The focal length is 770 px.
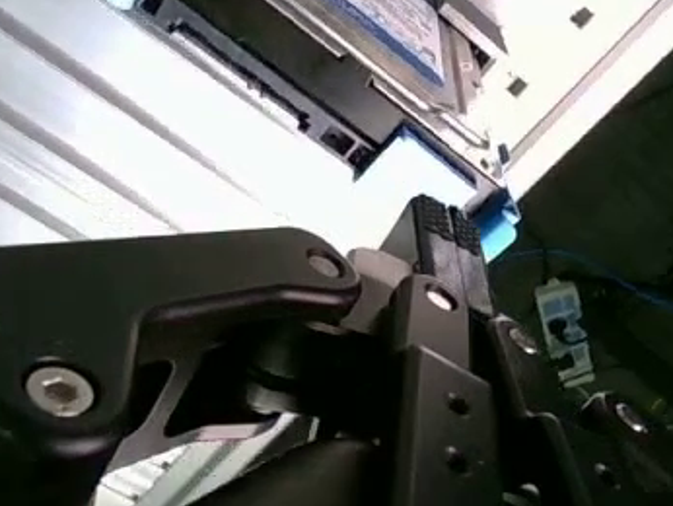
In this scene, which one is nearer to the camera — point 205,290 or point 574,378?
point 205,290

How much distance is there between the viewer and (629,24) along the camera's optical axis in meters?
0.33

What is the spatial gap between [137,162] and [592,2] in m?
0.22

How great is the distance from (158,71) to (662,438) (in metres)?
0.30

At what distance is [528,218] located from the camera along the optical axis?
1.31 metres

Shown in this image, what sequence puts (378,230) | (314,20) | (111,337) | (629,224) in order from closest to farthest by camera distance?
(111,337), (314,20), (378,230), (629,224)

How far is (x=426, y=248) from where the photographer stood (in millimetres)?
146

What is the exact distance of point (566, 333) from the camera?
140.1cm

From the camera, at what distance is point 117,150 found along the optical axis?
0.38m

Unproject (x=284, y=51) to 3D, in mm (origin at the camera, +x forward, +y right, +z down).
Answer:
(189, -12, -48)

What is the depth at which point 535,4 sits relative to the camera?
0.32 m

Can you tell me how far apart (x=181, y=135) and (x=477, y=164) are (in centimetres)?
20.4

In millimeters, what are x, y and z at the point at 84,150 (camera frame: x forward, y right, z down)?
(380, -120, -48)

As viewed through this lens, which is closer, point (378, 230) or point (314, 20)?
point (314, 20)

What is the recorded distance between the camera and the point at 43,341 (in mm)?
77

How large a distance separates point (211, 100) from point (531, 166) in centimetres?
15.4

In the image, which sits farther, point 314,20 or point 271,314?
point 314,20

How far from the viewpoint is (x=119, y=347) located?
0.08 meters

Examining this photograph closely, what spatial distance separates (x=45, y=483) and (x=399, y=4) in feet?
0.73

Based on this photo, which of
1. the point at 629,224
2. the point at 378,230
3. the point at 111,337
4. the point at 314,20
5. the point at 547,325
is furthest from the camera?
the point at 547,325

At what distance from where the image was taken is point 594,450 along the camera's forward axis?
9.6 cm

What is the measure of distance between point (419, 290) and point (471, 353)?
0.57 inches

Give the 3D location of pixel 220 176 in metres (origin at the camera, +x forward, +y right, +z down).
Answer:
(0.383, -0.056, -0.037)
